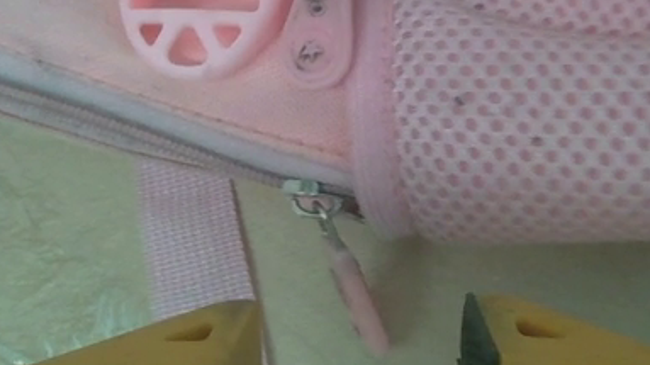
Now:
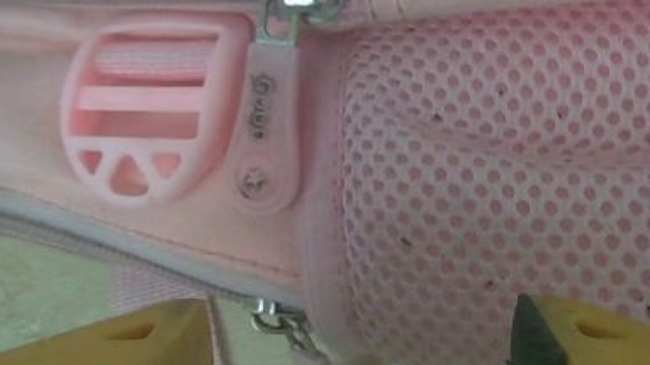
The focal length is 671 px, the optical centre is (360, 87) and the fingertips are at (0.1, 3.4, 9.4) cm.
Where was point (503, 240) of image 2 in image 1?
[549, 99]
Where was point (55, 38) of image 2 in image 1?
out of view
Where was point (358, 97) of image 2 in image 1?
out of view
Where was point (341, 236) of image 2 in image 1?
[391, 108]
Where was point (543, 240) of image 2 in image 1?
[587, 97]
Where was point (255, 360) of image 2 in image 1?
[280, 250]
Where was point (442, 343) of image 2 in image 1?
[489, 200]
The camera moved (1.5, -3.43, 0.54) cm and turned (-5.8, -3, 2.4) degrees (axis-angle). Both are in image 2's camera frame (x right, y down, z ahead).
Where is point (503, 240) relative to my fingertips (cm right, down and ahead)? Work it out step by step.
In image 1: (549, 99)
Lens distortion: small
Corrected for the turn = (549, 99) rotated by (5.8, 3, -2.4) degrees = (587, 22)
Shift in y = 22 − 240 = -218 px
Pixels from centre = 22 − 87 = -65 px
Depth = (focal length × move down − pixels from centre × move ahead) ÷ shift = (671 × (-3.43) − (-65) × 0.54) ÷ (-218) = (-2301.53 − (-35.1)) ÷ (-218) = -2266.43 ÷ (-218) = 10.4 cm
Right of the camera = (x − centre x) × depth ÷ focal length = (503 − 360) × 10.4 ÷ 671 = 2.2 cm
Down from the camera = (y − centre y) × depth ÷ focal length = (240 − 87) × 10.4 ÷ 671 = 2.4 cm
Offset = (right, down, depth) − fingertips = (2.2, 2.4, 10.4) − (0.1, 3.4, 9.4) = (2.1, -1.0, 1.0) cm
Is that point where the fingertips would close? maybe
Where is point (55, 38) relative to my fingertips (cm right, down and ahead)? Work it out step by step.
In image 1: out of view, so can't triangulate
Depth ≈ 13.4 cm
Right of the camera = (x − centre x) × depth ÷ focal length = (55 − 360) × 13.4 ÷ 671 = -6.1 cm
Down from the camera = (y − centre y) × depth ÷ focal length = (38 − 87) × 13.4 ÷ 671 = -1.0 cm
Offset = (right, down, depth) − fingertips = (-6.1, -1.0, 13.4) − (0.1, 3.4, 9.4) = (-6.2, -4.4, 4.0) cm
Is that point where the fingertips would close? no
